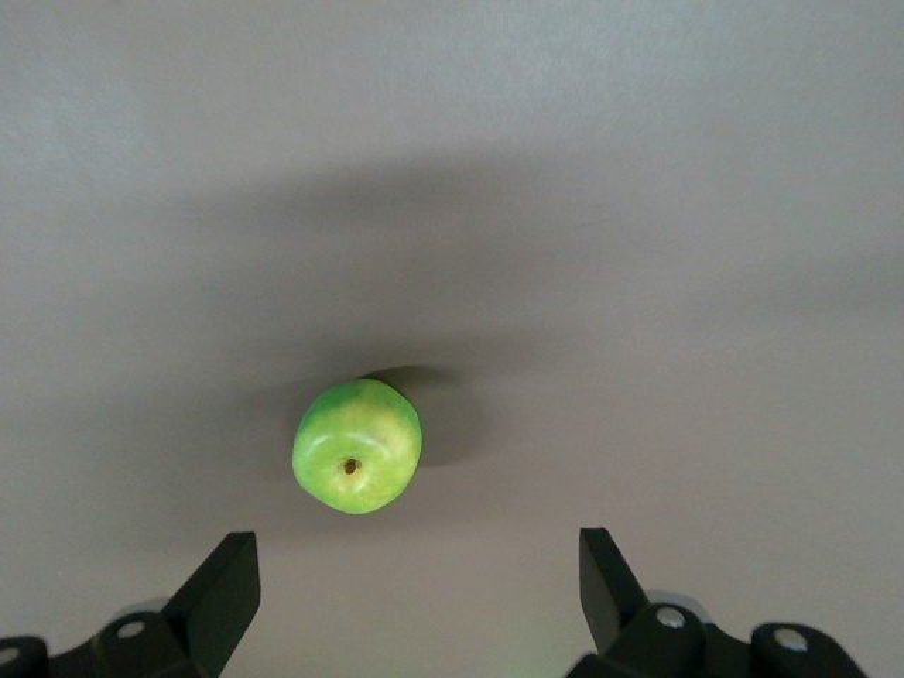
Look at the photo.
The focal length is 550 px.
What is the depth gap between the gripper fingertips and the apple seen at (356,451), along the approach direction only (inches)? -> 6.2 in in the pointing direction.
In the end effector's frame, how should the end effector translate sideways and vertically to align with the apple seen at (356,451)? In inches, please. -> You'd move 1.8 in to the left and 0.9 in down.
